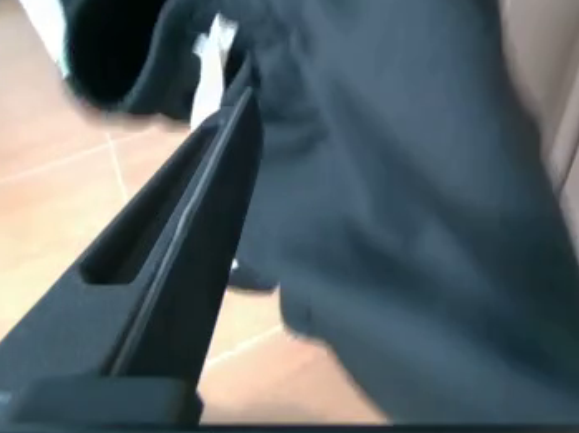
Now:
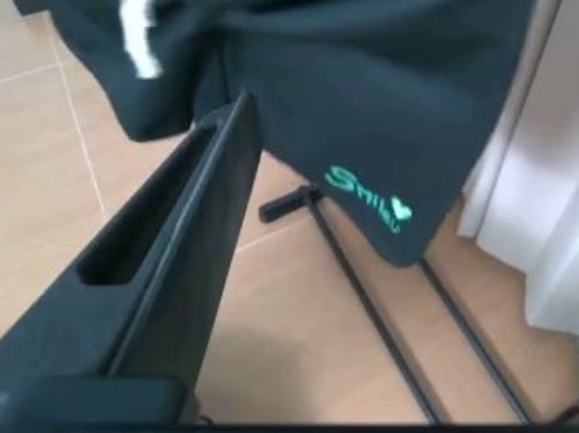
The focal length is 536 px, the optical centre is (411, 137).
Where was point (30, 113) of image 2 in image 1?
[83, 193]
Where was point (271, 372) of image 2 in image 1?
out of view
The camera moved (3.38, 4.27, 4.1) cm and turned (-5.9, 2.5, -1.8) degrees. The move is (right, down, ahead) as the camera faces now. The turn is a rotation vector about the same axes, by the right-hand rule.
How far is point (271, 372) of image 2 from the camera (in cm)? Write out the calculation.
Same point in image 1: out of view, so can't triangulate
Estimated depth ≈ 114.5 cm
